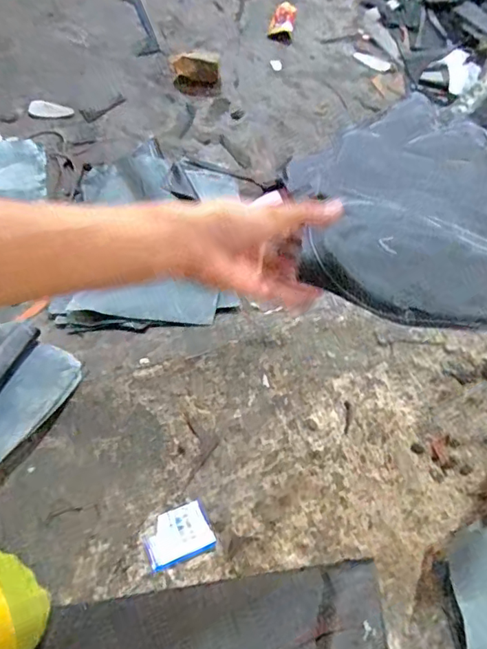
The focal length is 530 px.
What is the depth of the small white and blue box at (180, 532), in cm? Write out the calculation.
Endpoints: (146, 550), (209, 523)
Actual size ≈ 7.1 cm
Size in the image = √((209 − 146)² + (550 − 523)²) = 69 px
Distance = focal length × actual size / size in the image = 530 × 7.1 / 69 = 54.5 cm
